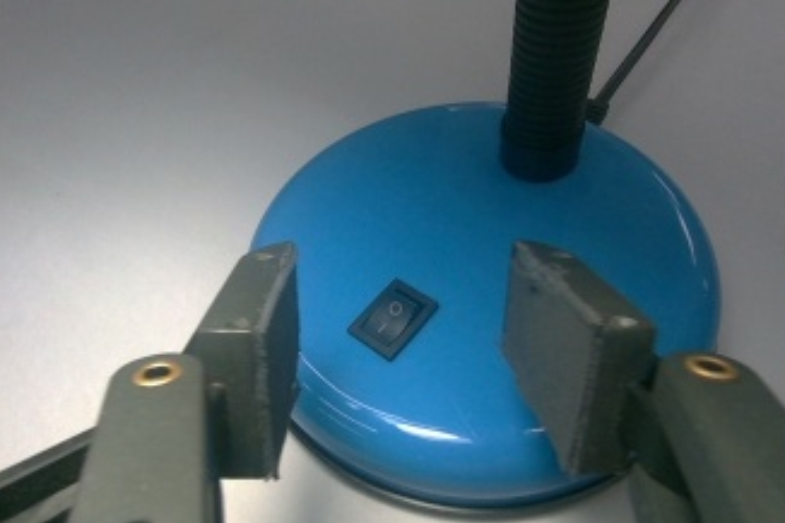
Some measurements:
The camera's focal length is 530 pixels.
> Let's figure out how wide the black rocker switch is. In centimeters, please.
1.9 centimeters
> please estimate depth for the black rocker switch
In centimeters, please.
13.8 centimeters
